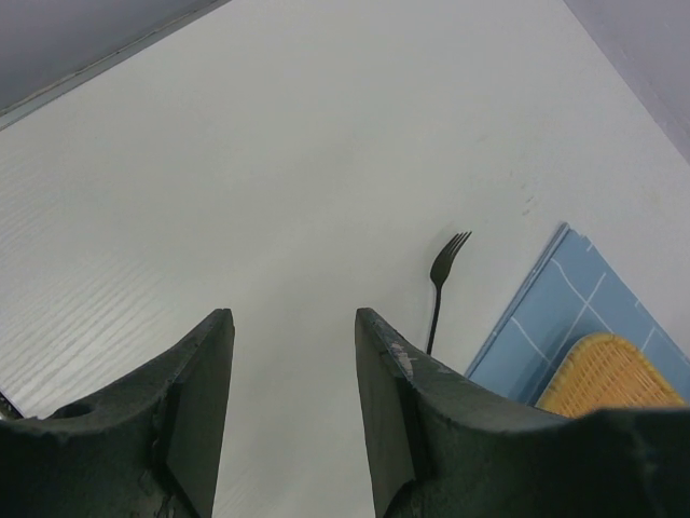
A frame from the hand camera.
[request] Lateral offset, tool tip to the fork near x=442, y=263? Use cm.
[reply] right by 13.5 cm
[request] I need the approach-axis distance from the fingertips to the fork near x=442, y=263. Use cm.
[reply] 18.8 cm
